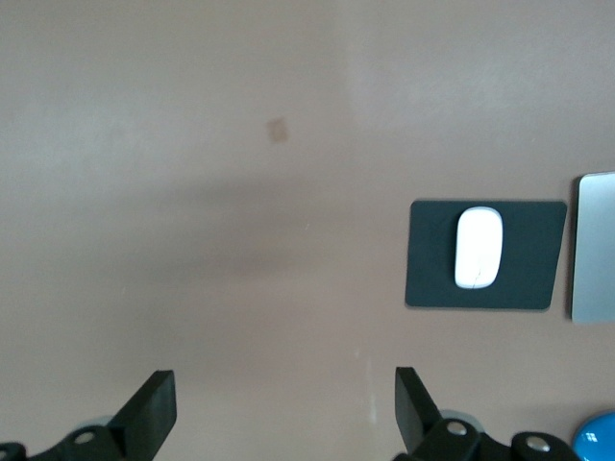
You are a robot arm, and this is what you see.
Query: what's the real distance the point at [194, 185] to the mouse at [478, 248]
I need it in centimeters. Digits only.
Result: 40.0
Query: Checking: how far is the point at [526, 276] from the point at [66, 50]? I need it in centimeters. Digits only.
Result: 69.4
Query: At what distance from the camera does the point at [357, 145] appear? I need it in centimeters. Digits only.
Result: 49.0
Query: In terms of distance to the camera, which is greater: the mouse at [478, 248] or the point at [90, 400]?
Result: point at [90, 400]
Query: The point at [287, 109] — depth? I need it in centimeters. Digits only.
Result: 48.4
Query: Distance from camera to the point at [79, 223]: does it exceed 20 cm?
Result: yes
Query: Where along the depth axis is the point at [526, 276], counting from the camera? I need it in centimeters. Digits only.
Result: 52.4
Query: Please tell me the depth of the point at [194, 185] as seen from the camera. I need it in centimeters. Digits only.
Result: 52.3
